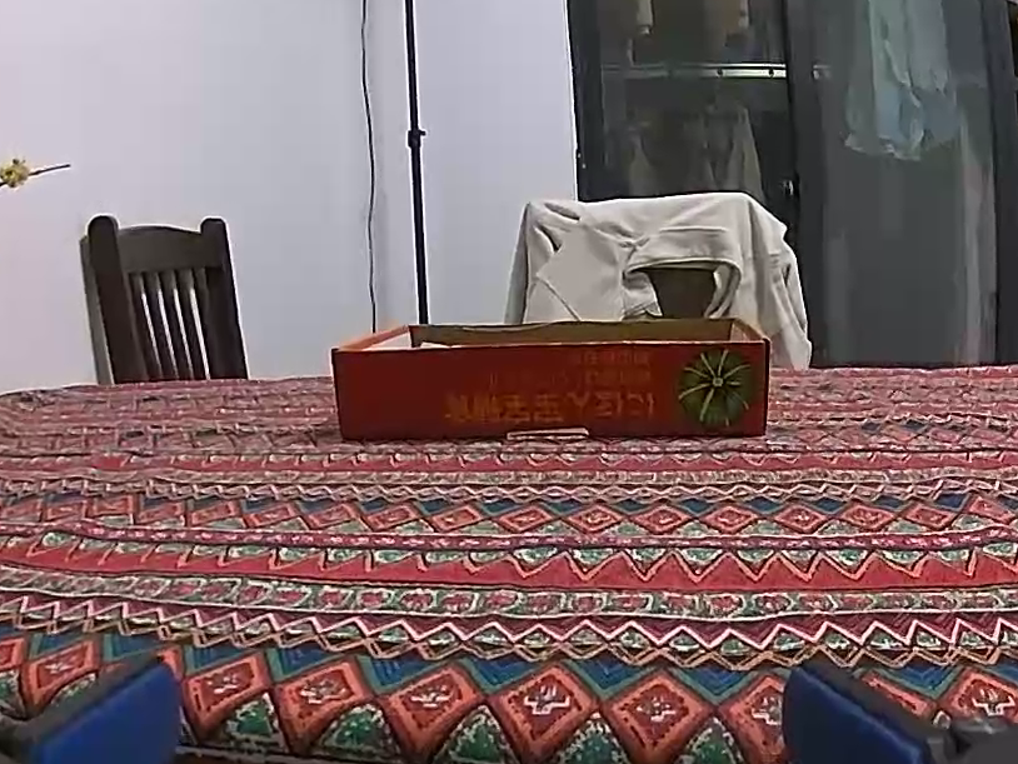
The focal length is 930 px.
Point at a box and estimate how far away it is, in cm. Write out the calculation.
Location: (658, 375)
Opposite edges: (335, 381), (767, 377)
Span in pixels = √((767 − 335)² + (381 − 377)²) = 432 px
Real span ≈ 31.7 cm
Depth = focal length × real span ÷ span in pixels = 930 × 31.7 ÷ 432 = 68.2 cm
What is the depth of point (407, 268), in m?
2.20
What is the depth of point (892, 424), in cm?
66.7
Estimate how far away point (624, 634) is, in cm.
32.2
